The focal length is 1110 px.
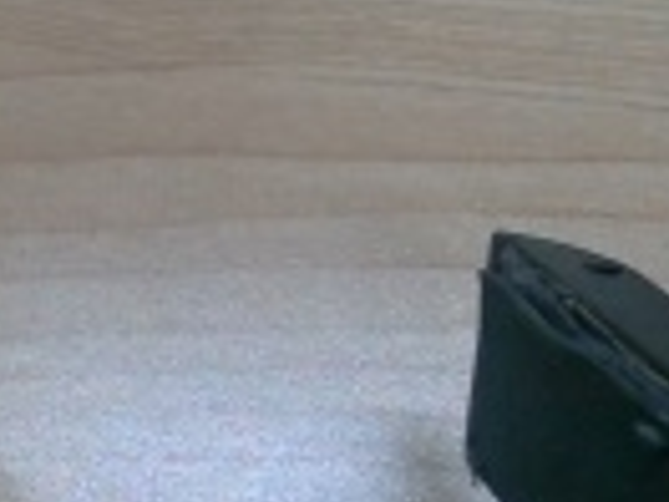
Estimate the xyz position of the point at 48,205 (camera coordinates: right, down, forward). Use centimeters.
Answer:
(-3.7, -0.6, 14.0)

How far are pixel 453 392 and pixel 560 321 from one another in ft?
0.152

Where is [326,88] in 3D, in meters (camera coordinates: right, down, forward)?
(-0.002, -0.022, 0.152)

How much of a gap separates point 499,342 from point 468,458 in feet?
0.114

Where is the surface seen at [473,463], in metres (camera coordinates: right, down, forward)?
(0.014, 0.023, 0.128)

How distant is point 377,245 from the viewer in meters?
0.142

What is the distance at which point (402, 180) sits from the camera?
147 millimetres

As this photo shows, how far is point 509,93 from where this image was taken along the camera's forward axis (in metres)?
0.154

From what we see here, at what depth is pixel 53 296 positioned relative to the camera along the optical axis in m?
0.134

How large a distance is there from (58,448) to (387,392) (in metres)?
0.039

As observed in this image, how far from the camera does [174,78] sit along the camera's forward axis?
0.492 ft

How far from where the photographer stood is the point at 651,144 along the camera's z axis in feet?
0.501

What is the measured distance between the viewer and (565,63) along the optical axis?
15.7cm

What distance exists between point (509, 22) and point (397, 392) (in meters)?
0.056

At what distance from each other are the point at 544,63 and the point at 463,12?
1.3 centimetres

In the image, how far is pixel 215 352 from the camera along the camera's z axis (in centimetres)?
13.4

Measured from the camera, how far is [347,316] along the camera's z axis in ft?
0.451
